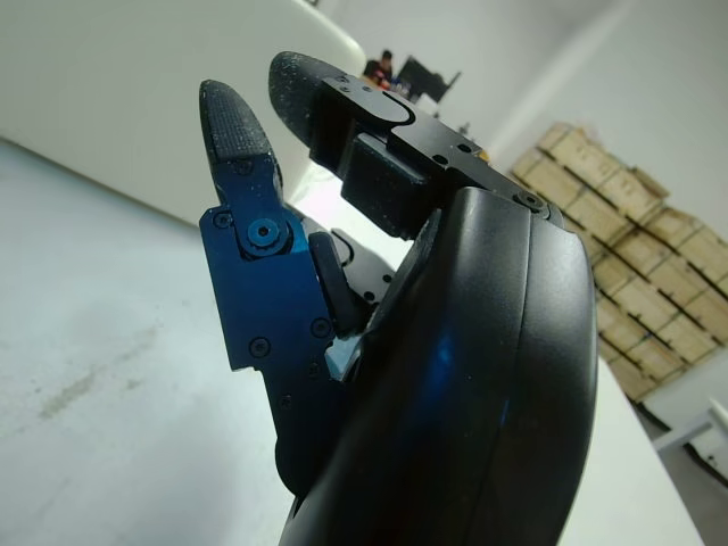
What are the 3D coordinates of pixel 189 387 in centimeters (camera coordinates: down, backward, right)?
(6.4, -18.2, -8.7)

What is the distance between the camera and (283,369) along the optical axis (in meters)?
0.07

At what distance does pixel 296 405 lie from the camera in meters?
0.07

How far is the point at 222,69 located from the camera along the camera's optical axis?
0.717ft

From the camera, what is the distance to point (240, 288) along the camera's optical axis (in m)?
0.07

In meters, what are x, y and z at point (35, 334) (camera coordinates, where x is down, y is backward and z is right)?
(0.032, -0.158, -0.148)

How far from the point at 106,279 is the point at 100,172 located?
0.10 metres

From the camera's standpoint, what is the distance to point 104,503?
130 millimetres

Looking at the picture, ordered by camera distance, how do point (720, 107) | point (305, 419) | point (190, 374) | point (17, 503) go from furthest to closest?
point (720, 107)
point (190, 374)
point (17, 503)
point (305, 419)

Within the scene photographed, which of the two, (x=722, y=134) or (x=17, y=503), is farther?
(x=722, y=134)

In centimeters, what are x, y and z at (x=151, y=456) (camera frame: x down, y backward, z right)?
(8.4, -15.0, -8.9)

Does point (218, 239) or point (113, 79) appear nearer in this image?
point (218, 239)

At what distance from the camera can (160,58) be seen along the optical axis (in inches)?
8.31

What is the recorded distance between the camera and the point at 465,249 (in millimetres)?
62

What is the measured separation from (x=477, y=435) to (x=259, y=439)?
16.7 cm

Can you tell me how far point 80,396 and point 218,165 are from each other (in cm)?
14.3

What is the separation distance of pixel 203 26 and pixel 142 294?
0.17 metres

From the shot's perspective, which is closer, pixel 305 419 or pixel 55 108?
pixel 305 419

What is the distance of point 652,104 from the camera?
8.389ft

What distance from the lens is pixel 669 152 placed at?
255.6cm

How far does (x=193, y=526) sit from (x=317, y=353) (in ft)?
0.42

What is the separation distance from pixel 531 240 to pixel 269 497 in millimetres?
171

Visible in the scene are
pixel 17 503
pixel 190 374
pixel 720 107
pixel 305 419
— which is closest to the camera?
pixel 305 419
